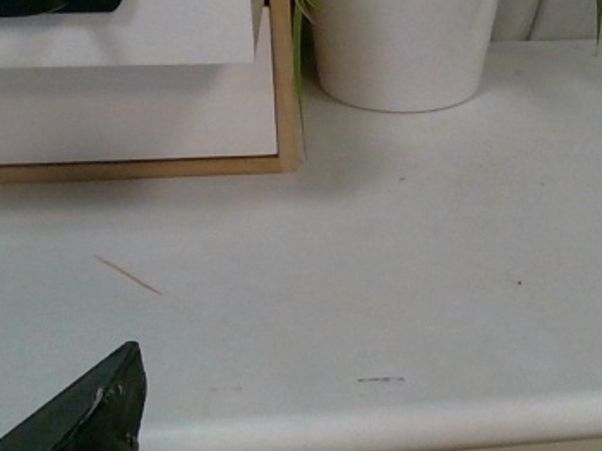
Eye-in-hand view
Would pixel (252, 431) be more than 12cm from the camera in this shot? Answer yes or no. yes
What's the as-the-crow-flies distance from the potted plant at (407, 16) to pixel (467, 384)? 30cm
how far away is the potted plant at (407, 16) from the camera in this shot 50cm
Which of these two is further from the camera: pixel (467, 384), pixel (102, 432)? pixel (467, 384)
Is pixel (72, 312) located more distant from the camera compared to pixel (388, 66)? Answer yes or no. no
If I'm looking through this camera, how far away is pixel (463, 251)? 39cm
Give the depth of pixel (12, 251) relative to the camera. 41cm
